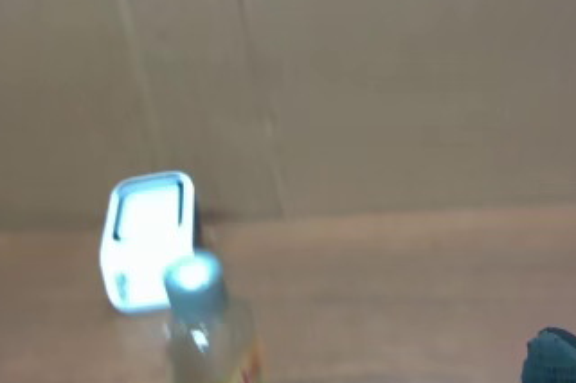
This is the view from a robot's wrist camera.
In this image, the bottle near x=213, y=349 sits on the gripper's left.
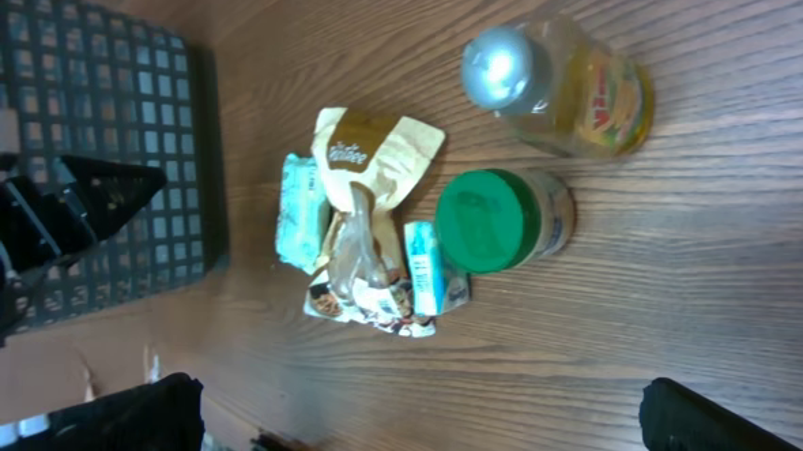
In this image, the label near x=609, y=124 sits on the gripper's right.
